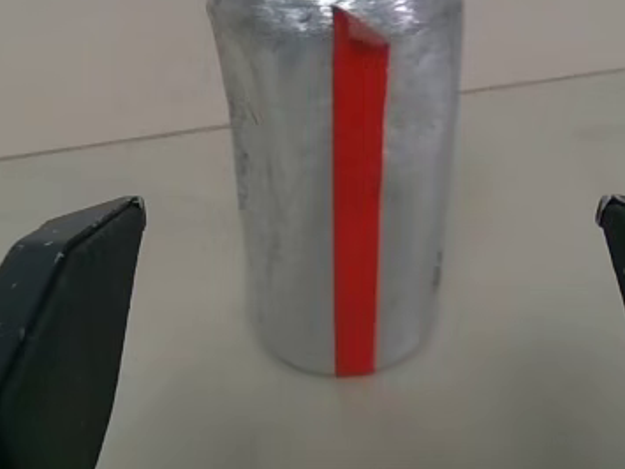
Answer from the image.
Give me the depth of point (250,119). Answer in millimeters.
143 millimeters
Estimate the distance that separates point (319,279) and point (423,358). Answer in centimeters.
4.2 centimeters
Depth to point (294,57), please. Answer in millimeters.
128 millimeters
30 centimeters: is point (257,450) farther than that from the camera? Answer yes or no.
no
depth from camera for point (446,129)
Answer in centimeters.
15.5 centimeters
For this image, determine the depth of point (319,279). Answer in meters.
0.161 meters
